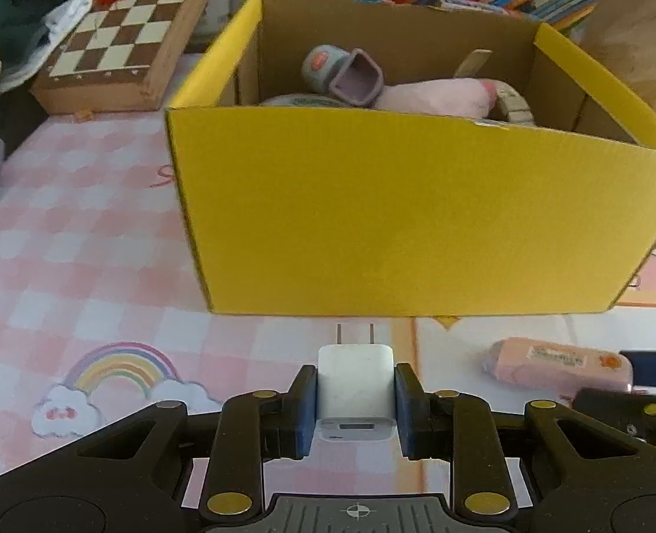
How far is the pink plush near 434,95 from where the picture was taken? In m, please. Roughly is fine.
The pink plush near 434,95 sits about 0.25 metres away.

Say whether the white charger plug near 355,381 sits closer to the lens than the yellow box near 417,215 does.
yes

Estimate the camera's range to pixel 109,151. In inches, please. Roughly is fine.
It's roughly 13 inches from the lens.

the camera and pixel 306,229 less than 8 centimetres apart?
no

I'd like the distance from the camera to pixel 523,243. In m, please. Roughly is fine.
Estimated at 0.19 metres.

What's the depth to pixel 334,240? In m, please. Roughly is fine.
0.19 metres, roughly.

